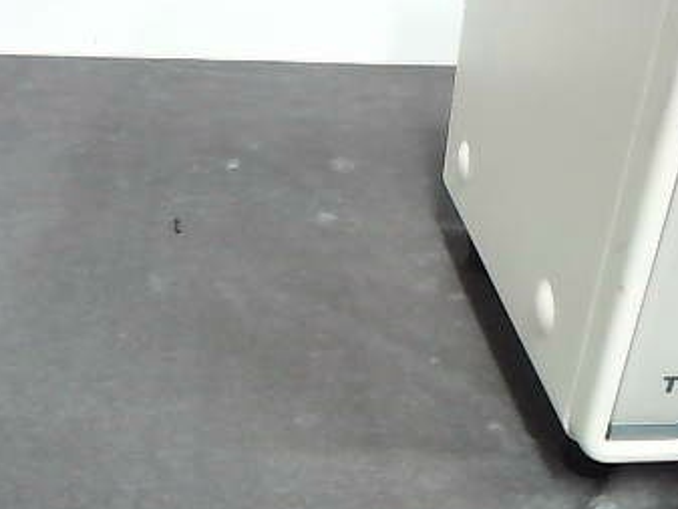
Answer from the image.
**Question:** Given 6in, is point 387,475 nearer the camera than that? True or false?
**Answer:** false

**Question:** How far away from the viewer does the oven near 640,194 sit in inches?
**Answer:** I'd say 9.3in.

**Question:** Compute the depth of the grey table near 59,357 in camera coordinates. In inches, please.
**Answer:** It's about 14.0in away.

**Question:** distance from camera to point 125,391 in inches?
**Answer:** Its depth is about 13.3in.

